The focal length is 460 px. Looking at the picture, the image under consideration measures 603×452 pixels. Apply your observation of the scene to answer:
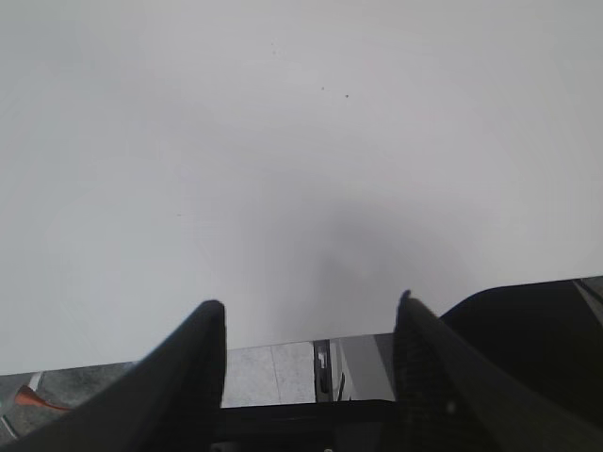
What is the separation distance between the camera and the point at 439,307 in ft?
1.014

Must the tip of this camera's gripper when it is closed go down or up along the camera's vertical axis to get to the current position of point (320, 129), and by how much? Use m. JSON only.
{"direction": "up", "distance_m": 0.082}

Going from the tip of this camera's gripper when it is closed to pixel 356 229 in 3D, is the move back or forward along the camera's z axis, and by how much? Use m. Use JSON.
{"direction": "forward", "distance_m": 0.176}

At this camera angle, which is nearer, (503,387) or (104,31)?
(503,387)

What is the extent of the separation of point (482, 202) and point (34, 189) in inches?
11.06

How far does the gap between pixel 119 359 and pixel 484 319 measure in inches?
9.75

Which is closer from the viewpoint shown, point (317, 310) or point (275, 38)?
point (275, 38)

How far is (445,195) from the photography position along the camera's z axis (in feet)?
0.961

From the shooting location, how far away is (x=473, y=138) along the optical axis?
285 mm

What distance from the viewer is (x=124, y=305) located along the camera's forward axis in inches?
12.07

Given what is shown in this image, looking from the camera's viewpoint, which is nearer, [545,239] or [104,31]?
[104,31]

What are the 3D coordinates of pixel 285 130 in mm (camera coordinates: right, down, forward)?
(-10, -49, 283)

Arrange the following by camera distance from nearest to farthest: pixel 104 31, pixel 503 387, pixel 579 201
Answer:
pixel 503 387
pixel 104 31
pixel 579 201

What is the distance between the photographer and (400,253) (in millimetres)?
301

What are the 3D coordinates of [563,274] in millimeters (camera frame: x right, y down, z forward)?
(171, 42, 305)

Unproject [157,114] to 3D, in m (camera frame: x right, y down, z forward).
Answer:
(-0.087, -0.058, 0.281)

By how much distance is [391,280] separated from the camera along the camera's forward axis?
0.304 metres

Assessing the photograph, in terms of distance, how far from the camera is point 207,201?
29.2 centimetres

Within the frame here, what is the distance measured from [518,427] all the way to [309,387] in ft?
3.218

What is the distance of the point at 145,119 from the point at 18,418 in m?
1.055

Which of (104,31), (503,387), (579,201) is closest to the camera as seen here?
(503,387)

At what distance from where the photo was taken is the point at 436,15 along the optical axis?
270 mm

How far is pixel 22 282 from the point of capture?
0.303m

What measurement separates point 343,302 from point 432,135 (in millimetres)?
122

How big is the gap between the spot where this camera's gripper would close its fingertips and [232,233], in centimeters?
18.3

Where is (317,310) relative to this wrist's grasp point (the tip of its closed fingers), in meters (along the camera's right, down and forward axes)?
(0.008, 0.035, 0.188)

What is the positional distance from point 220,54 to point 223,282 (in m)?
0.142
